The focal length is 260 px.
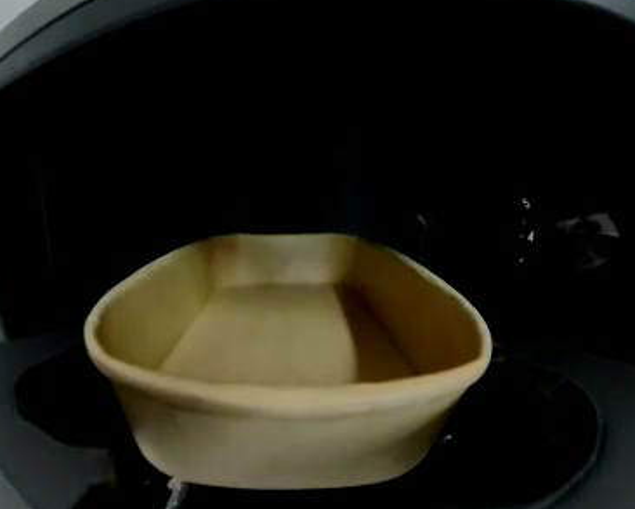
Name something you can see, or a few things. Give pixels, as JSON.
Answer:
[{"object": "yellow container", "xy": [287, 348]}]

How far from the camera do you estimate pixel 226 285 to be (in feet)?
0.557

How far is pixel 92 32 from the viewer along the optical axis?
45 millimetres

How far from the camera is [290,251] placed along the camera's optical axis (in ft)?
0.596

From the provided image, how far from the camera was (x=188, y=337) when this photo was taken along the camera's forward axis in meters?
0.125

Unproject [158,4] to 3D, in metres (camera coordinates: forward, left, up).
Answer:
(0.043, 0.042, 0.066)

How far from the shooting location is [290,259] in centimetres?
18.3

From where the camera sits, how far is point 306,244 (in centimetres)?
18.2

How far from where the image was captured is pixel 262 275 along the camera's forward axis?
182 mm

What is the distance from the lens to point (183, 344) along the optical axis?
121 millimetres

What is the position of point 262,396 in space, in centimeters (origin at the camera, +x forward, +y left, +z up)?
(4.8, 1.0, -2.8)
